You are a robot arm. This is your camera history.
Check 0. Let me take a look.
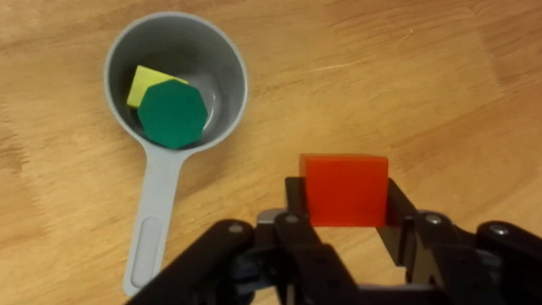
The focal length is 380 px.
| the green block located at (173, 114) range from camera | 21 cm. |
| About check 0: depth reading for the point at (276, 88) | 31 cm. |
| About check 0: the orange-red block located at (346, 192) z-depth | 16 cm. |
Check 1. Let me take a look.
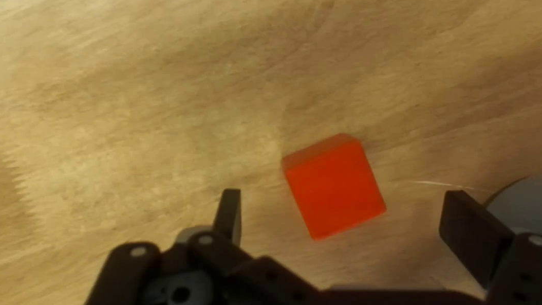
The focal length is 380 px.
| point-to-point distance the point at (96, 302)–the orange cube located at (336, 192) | 9 cm. |
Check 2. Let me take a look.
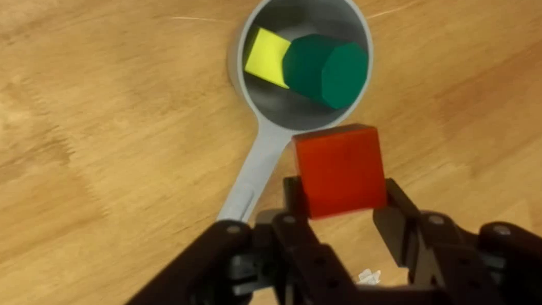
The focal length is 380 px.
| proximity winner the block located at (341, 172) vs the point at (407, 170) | The block located at (341, 172). |
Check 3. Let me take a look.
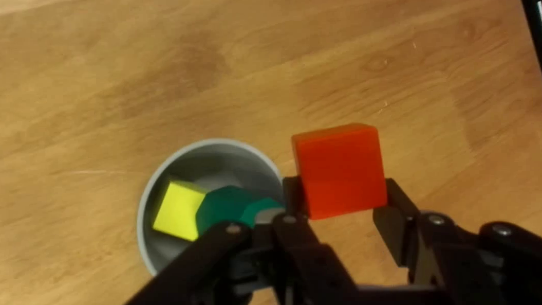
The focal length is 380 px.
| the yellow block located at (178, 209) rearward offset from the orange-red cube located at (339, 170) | 7 cm. |
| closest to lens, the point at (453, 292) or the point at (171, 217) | The point at (453, 292). |
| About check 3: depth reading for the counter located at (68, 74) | 23 cm. |
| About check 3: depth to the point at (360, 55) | 32 cm. |
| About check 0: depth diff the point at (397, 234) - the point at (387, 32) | -22 cm. |
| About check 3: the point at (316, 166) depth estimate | 15 cm. |
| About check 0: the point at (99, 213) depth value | 26 cm. |
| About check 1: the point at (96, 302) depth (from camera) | 9 cm. |
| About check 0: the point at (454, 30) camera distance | 38 cm. |
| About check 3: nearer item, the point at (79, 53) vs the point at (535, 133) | The point at (79, 53). |
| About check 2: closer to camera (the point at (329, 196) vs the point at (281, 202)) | The point at (329, 196). |
